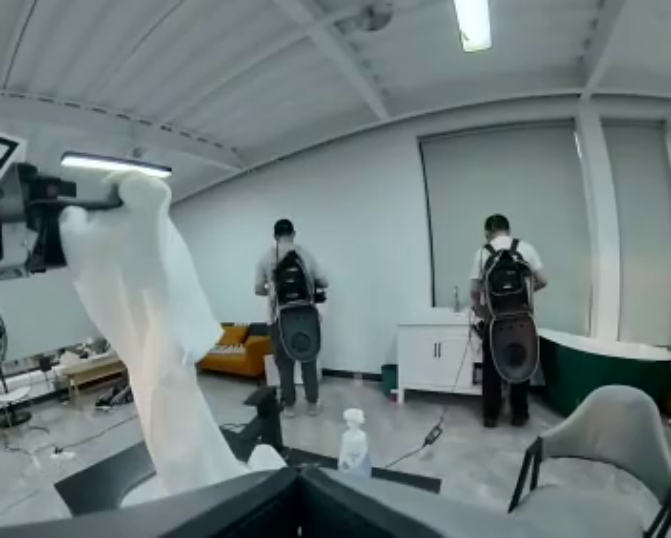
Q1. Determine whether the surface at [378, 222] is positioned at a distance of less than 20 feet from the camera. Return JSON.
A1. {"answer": true}

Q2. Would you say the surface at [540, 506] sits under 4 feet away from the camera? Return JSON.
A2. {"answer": true}

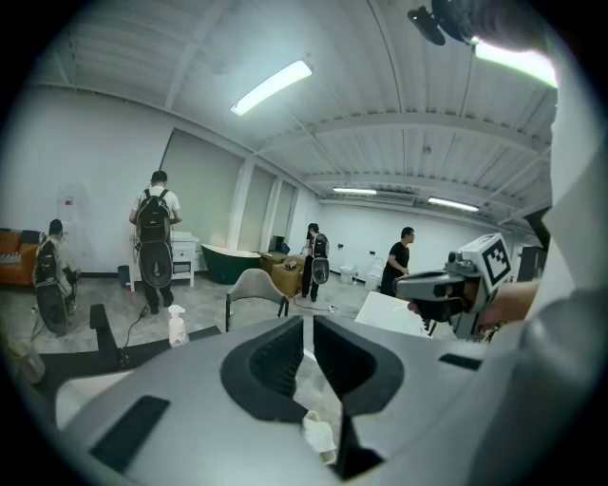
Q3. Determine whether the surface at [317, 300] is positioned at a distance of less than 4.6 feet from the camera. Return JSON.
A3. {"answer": false}

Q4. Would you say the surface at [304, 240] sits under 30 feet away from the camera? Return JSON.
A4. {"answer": true}

